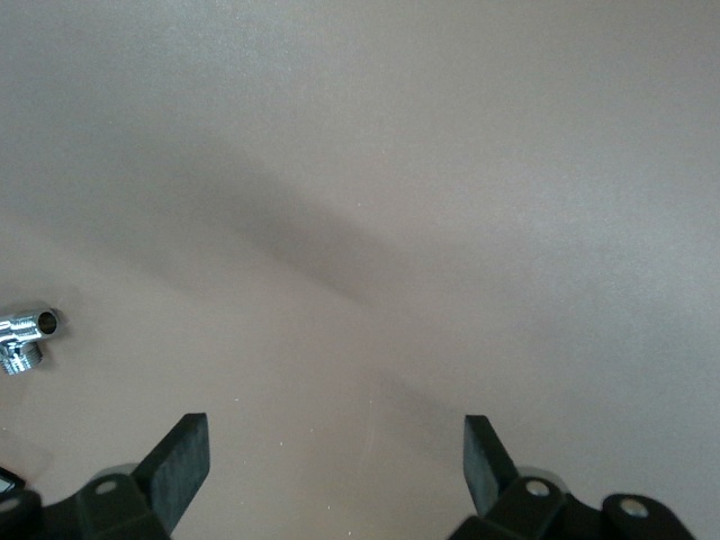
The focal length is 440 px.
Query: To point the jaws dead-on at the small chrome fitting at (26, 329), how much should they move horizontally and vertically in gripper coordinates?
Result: Left: 195 millimeters; up: 20 millimeters
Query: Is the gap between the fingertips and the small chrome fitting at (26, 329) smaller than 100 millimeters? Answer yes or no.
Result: No
